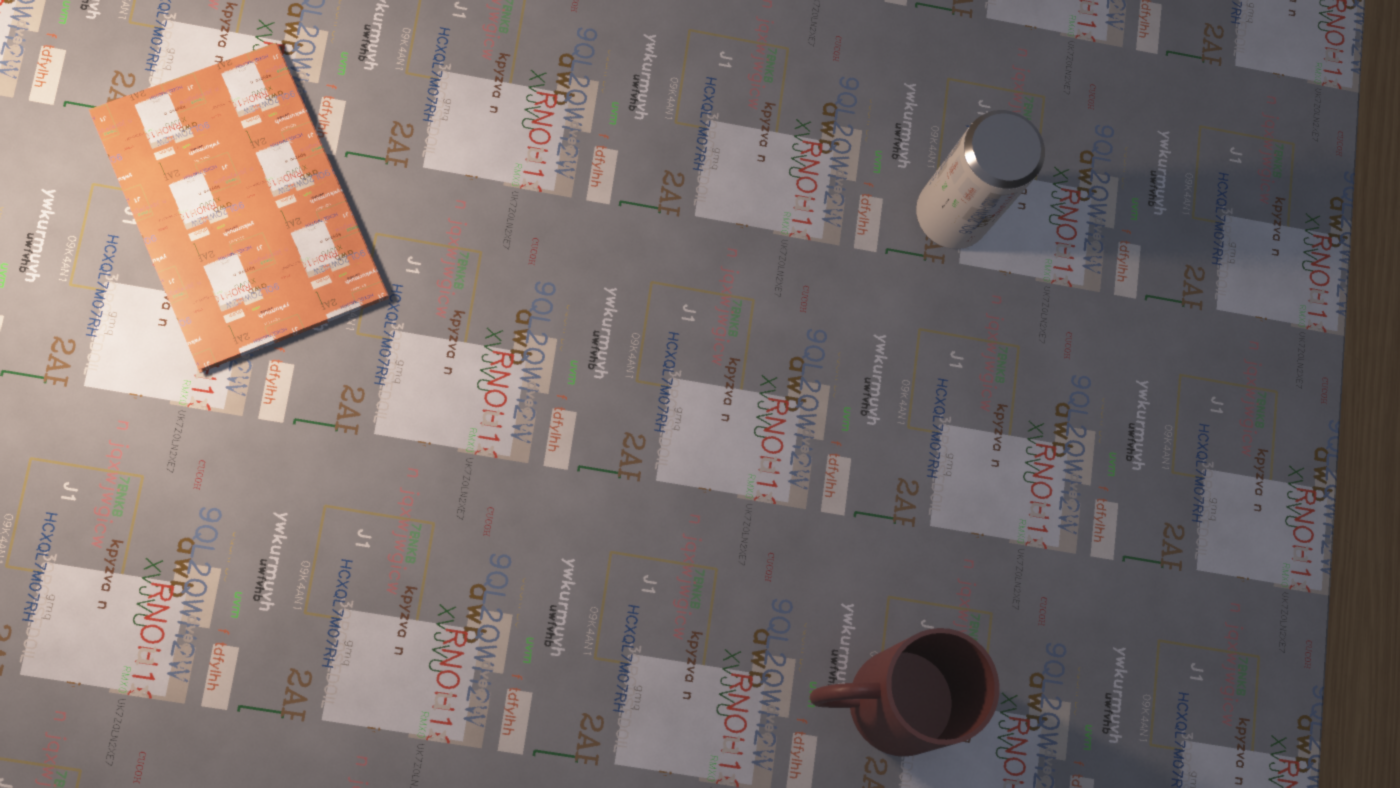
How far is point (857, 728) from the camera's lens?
1341 mm

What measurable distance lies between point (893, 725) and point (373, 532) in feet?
1.161

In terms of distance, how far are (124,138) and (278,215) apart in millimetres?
113

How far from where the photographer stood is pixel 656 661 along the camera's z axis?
4.377 ft

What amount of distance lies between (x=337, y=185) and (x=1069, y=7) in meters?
0.539

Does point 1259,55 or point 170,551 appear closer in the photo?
point 170,551

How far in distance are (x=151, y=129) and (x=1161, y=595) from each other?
74.2cm

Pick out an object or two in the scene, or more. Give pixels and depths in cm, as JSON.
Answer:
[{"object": "book", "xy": [238, 206], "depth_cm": 135.7}]

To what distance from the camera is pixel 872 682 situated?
1.261 meters

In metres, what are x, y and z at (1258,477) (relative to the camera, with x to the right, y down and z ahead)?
(0.385, 0.058, 1.423)

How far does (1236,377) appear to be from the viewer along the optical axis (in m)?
1.438

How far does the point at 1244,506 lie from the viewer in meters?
1.417

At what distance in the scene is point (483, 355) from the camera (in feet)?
4.481

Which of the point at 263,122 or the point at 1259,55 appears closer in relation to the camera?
the point at 263,122

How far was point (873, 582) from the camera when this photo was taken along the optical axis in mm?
1367

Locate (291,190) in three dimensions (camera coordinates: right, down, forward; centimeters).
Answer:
(-27.0, -13.4, 136.4)

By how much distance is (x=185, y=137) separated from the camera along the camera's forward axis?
1363 mm
